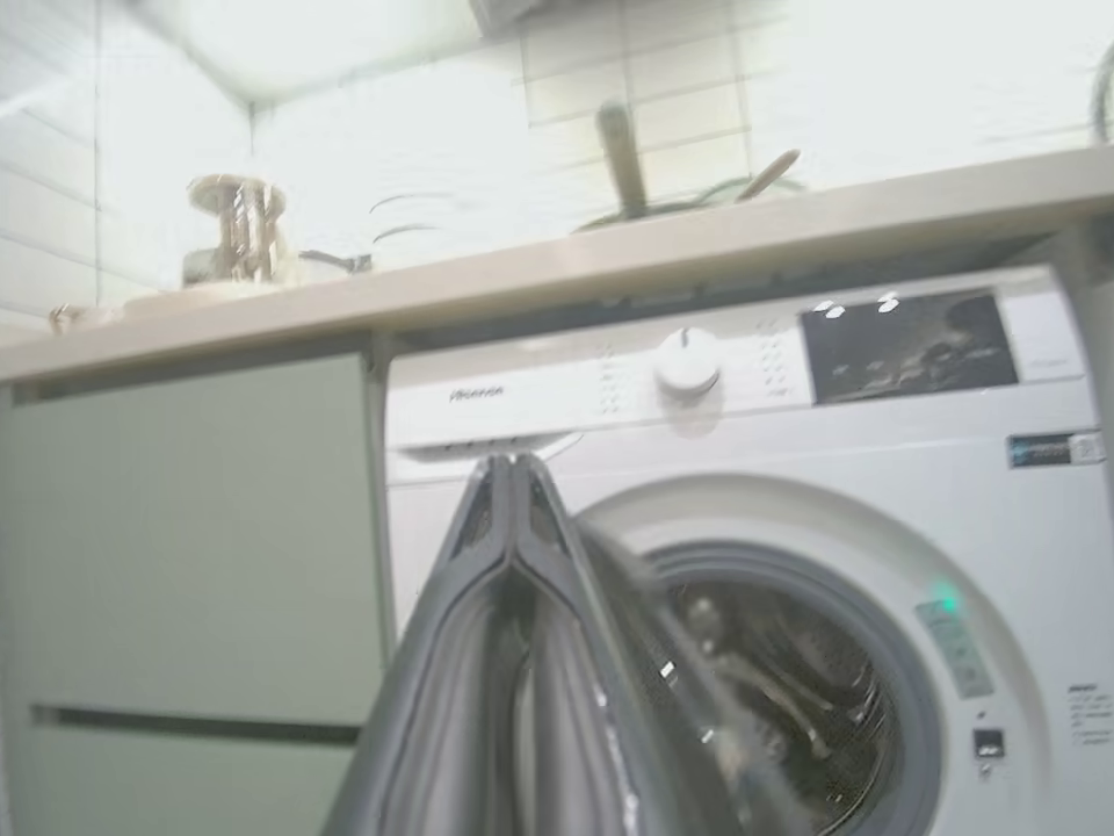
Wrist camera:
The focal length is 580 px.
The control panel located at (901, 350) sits 17.2 in from the camera.
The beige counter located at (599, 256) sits 18.5 in from the camera.
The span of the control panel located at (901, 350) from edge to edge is 3.0 in.
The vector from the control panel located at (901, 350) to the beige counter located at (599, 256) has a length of 9.6 in.
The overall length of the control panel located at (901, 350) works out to 5.6 in.
